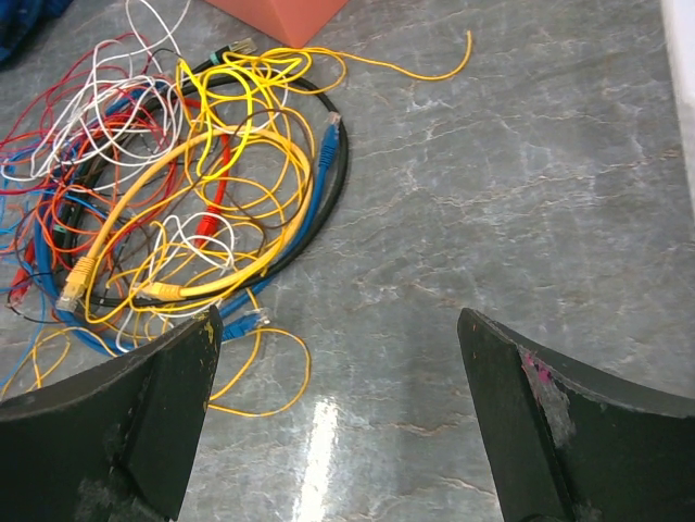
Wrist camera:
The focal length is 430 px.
The 3D distance between pixel x=266, y=42 and pixel x=558, y=175 comes to 11.6 inches.
Pixel x=627, y=479 sits 2.5 inches from the camera.
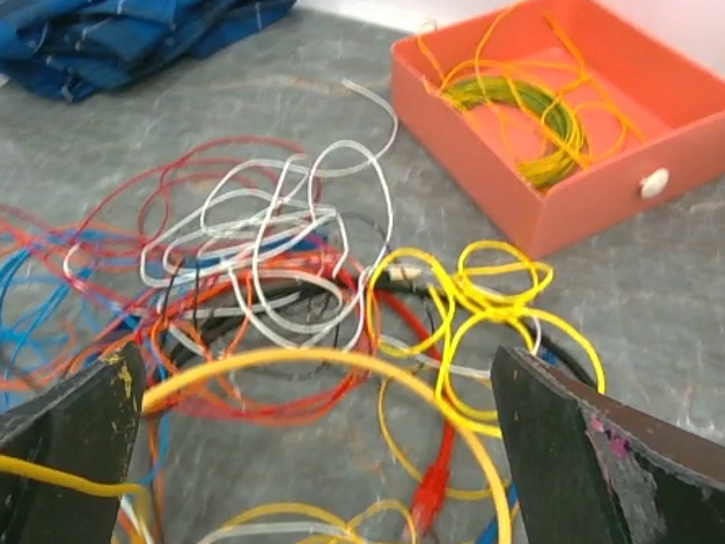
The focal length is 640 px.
The 3D distance between pixel x=188, y=308 and pixel x=276, y=264 comes to 2.5 inches.
Pixel x=85, y=543 sits 4.3 inches from the camera.
